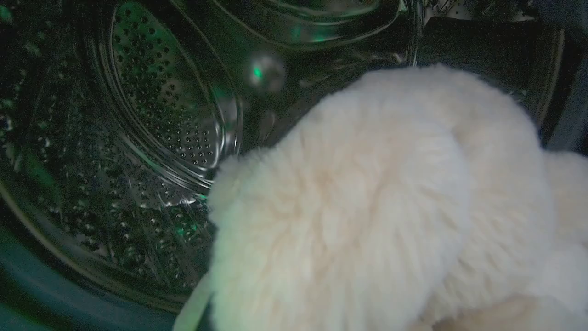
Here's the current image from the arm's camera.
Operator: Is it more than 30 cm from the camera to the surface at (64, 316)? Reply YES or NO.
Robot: NO
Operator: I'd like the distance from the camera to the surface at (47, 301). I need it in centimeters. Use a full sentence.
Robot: Measured from the camera, the surface at (47, 301) is 12.7 cm away.
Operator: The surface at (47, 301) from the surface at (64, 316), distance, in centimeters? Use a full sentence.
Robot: The direct distance between the surface at (47, 301) and the surface at (64, 316) works out to 1.4 cm.
